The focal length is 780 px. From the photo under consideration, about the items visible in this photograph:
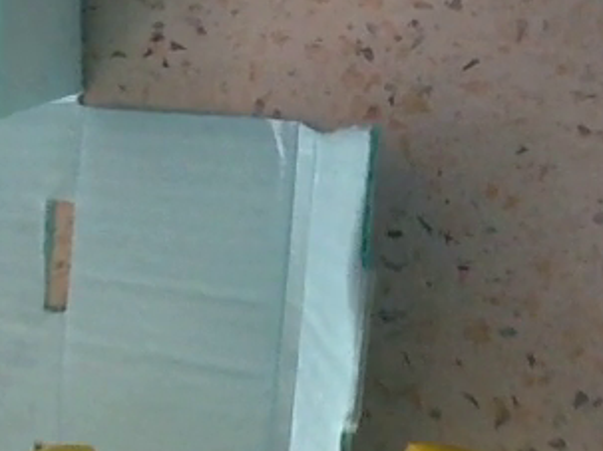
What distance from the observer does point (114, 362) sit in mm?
139

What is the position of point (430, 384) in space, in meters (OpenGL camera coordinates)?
(0.021, -0.026, -0.130)

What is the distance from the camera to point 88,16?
137 mm

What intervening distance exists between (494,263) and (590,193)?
0.059 ft

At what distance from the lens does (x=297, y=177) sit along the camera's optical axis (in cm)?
13.2

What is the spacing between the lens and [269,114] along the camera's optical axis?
13.2 cm

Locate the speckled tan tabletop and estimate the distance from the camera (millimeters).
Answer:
(594, 8), 122 millimeters

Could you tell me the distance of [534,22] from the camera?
0.124 m

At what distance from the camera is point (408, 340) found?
13.0 centimetres

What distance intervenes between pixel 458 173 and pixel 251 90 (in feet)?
0.121

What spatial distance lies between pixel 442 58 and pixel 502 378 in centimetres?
5.2

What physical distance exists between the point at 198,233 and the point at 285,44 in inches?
1.41

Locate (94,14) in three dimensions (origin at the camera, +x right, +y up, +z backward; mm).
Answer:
(-37, 38, -137)

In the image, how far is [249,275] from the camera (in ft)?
0.439

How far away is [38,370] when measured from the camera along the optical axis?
5.58 inches
